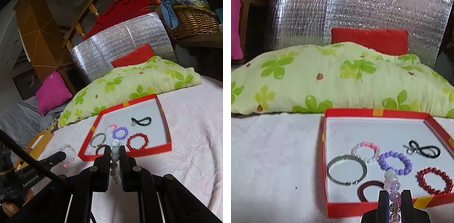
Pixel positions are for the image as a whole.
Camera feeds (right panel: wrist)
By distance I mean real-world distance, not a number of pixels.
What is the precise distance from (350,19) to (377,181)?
3.038ft

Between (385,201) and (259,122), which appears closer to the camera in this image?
(385,201)

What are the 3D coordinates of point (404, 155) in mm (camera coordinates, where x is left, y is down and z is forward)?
(-111, 79, 307)

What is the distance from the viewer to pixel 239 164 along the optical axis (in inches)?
11.20

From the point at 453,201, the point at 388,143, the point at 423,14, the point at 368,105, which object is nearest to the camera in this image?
the point at 453,201

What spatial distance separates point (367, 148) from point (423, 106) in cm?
26.5

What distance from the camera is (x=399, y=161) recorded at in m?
0.301

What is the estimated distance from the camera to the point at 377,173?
275 millimetres

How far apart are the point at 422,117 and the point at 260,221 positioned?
17.20 inches

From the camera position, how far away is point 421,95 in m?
0.492

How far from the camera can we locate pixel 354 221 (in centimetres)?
20.1

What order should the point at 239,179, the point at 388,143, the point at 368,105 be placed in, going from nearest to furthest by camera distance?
the point at 239,179, the point at 388,143, the point at 368,105

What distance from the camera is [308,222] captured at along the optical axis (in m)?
0.198

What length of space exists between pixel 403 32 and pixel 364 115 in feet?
2.423

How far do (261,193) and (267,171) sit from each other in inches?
1.80

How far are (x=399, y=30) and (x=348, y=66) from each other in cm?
62.7

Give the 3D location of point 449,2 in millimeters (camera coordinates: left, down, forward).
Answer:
(-542, -679, 795)

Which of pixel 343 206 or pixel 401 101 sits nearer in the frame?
pixel 343 206

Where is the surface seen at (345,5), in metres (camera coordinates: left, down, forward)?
(0.021, -0.590, 0.907)

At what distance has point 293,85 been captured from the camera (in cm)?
45.6

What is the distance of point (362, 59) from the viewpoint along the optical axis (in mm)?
562

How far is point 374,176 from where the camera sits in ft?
0.887

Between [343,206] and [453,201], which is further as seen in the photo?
[453,201]
